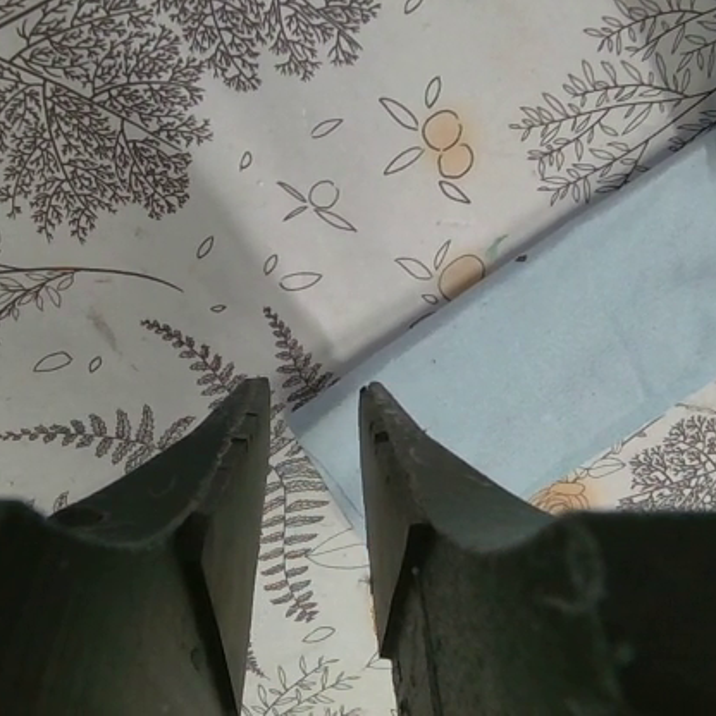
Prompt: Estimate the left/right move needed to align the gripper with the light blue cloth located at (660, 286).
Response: 9.4 centimeters right

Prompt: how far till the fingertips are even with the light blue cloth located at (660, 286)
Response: 4.1 centimeters

